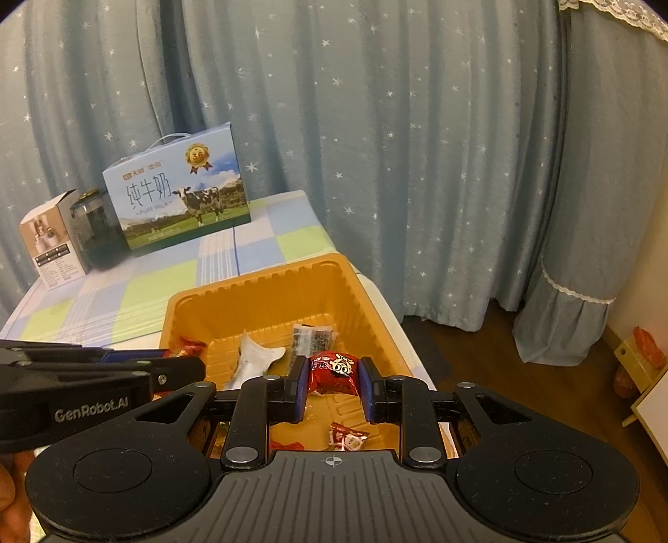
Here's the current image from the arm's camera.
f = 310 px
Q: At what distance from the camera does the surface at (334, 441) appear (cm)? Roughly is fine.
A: 23 centimeters
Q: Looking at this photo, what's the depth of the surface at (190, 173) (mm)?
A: 543 millimeters
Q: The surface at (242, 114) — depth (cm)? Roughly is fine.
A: 69 centimeters
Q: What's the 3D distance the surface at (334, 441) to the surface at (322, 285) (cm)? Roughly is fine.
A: 19 centimeters
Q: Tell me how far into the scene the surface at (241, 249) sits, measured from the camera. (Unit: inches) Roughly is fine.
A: 21 inches
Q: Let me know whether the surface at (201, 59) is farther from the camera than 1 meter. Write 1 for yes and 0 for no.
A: 0
